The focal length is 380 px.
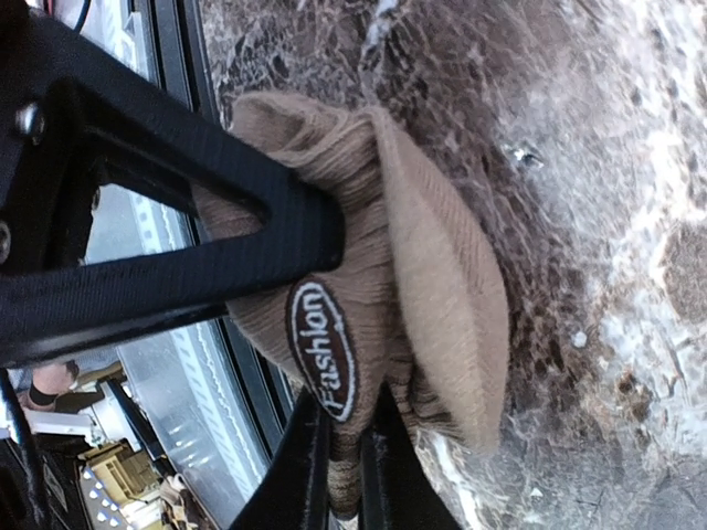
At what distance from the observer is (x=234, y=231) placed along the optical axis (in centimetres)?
7.2

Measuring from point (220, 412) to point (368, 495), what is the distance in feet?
0.61

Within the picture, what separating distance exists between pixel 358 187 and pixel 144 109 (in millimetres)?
42

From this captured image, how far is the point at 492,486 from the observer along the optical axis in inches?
3.40

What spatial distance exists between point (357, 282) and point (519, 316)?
3.4cm

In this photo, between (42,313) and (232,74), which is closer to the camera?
(42,313)

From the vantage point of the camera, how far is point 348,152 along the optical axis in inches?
2.55

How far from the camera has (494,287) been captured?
0.06 metres

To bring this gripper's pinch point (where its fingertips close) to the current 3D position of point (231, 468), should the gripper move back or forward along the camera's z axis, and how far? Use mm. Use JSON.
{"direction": "forward", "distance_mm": 168}

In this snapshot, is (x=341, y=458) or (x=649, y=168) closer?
(x=649, y=168)

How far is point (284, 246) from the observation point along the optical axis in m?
0.07

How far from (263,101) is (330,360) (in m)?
0.06

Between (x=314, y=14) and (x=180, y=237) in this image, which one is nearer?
(x=314, y=14)

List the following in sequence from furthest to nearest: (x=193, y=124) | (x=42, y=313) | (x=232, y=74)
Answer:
1. (x=232, y=74)
2. (x=193, y=124)
3. (x=42, y=313)

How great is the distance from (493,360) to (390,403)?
0.02 metres

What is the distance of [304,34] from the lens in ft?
0.27

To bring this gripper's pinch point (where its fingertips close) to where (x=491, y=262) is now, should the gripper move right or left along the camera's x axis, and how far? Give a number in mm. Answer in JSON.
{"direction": "right", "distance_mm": 25}

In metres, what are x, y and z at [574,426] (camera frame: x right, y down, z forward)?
(0.050, 0.034, 0.065)

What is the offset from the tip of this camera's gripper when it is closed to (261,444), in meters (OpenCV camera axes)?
(-0.047, 0.070, 0.112)

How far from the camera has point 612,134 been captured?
47 mm

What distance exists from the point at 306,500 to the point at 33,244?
0.207ft

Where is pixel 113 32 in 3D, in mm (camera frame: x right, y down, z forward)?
(-139, -142, 171)

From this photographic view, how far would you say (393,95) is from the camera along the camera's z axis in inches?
2.88

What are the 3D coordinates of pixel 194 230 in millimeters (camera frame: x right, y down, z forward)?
(-68, -17, 165)

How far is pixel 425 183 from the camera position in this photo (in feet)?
0.20

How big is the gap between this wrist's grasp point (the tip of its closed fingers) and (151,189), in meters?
0.07

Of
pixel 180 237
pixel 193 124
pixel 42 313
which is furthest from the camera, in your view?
pixel 180 237
